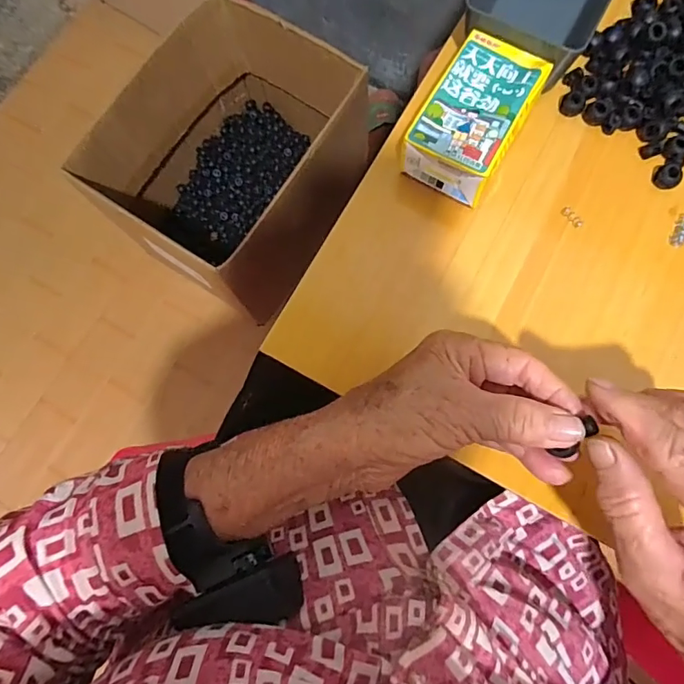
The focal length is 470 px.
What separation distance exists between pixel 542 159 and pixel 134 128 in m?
0.607

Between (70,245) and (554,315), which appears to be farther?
(70,245)

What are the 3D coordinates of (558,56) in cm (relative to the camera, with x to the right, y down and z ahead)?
(15.2, -20.0, 32.0)

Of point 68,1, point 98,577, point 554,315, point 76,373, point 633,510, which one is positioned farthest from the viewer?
point 68,1

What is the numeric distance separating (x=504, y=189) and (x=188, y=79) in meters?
0.617

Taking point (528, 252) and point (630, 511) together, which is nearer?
point (630, 511)

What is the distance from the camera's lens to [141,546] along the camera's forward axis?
231mm

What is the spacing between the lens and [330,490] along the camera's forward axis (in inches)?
9.70

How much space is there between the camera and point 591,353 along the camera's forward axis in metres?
0.318

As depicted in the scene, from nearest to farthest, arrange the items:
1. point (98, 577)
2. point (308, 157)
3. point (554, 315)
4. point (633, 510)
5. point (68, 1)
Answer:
point (633, 510)
point (98, 577)
point (554, 315)
point (308, 157)
point (68, 1)

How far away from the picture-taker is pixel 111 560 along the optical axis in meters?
0.233

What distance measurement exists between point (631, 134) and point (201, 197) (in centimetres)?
72.4

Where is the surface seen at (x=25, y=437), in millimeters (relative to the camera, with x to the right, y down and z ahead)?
(-537, 161, 827)

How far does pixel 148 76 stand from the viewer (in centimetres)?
68.1

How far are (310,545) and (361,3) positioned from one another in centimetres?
84.5

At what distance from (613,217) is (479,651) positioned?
296 millimetres

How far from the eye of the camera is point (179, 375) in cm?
84.6

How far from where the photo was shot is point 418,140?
311 millimetres

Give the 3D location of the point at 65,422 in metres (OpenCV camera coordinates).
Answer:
(-0.473, 0.138, 0.831)

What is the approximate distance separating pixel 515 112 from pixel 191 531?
32.1 cm

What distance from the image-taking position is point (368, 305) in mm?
329

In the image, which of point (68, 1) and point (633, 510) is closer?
point (633, 510)

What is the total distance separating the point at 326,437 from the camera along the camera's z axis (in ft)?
0.759
